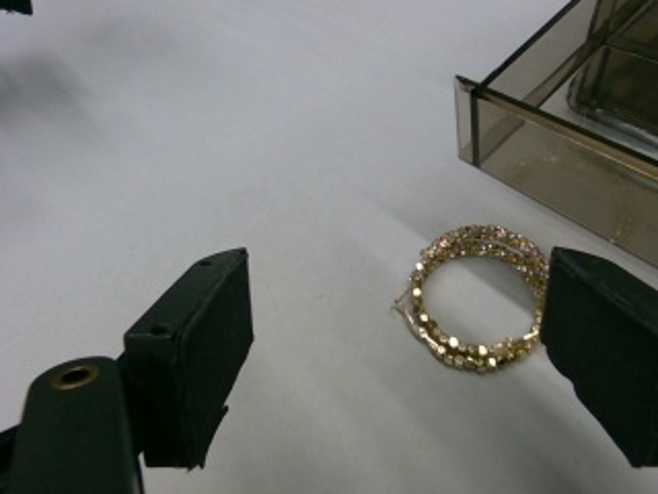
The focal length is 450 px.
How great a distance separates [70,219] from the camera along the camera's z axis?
0.677ft

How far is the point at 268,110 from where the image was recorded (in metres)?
0.223

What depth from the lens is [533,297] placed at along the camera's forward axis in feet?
0.448

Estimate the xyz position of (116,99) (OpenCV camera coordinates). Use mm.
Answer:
(-119, -83, 258)

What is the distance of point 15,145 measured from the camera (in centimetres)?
25.3

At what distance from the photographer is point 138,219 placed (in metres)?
0.197

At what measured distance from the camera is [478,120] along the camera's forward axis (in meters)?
0.113

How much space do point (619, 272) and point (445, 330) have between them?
6.4cm

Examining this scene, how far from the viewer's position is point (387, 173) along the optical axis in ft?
0.592

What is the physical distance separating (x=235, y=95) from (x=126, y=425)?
0.677 ft

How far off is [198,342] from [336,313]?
82 millimetres

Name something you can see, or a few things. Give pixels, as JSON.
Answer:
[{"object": "gold beaded bracelet", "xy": [478, 299]}]

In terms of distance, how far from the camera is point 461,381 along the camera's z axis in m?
0.127

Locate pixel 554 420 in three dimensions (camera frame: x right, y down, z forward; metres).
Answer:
(0.060, 0.047, 0.115)

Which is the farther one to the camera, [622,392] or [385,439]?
[385,439]

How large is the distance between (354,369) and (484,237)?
0.205 ft

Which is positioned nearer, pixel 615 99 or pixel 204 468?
pixel 204 468
